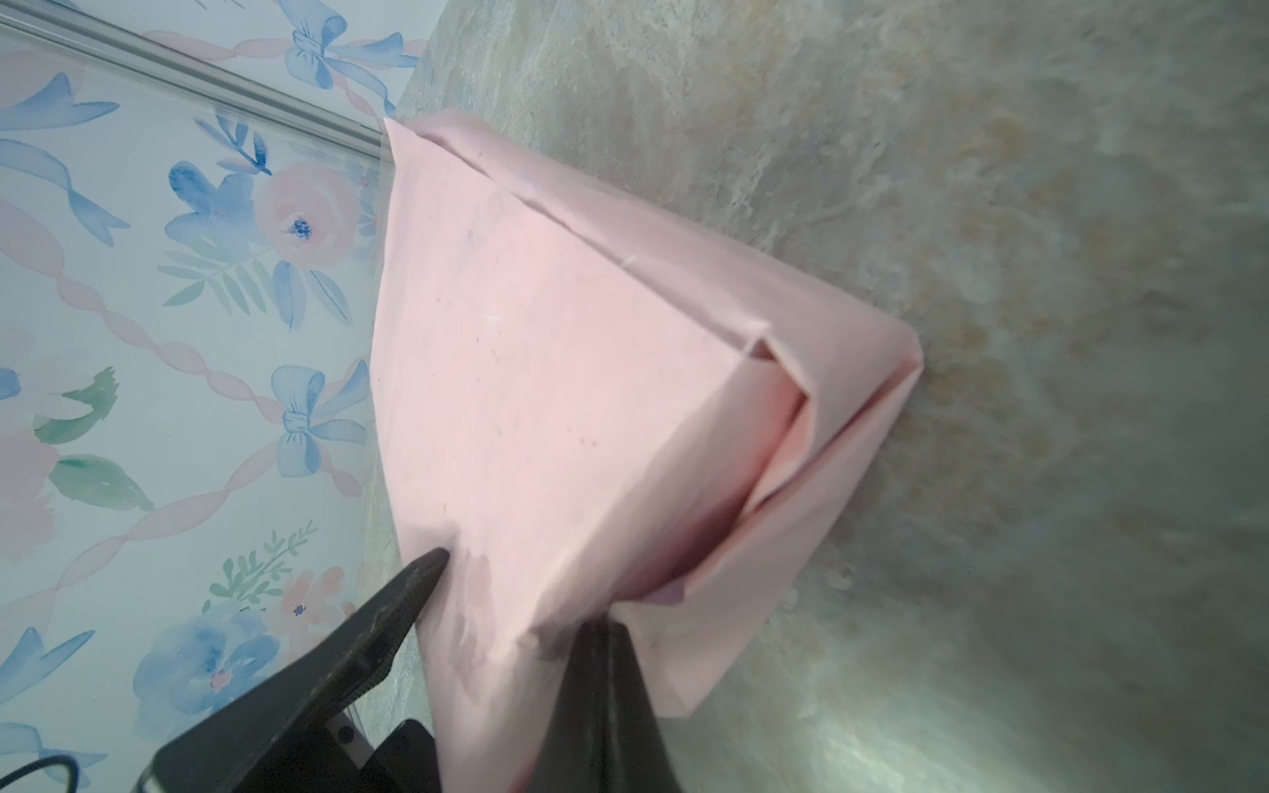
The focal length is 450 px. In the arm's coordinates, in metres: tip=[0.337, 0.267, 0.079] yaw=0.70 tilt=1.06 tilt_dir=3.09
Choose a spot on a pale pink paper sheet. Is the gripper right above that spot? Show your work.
Pale pink paper sheet: pixel (550, 345)
Where the gripper would land: (765, 599)
Gap right in the picture ≈ -0.002 m
Gap up in the picture ≈ 0.062 m
Picture right, in the arm's axes = (cos(yaw), sin(yaw)) = (cos(0.70), sin(0.70)) = (0.765, 0.644)
Picture up, in the arm's axes = (-sin(yaw), cos(yaw)) = (-0.644, 0.765)
Move = gap right × picture right + gap up × picture up = -0.002 × (0.765, 0.644) + 0.062 × (-0.644, 0.765) = (-0.041, 0.046) m
Goal = tip + move = (0.337, 0.267) + (-0.041, 0.046) = (0.296, 0.313) m
Distance to move = √((-0.041)² + 0.046²) = 0.062 m
Lined up (within 0.02 m)? 0.062 ≥ 0.02, so no
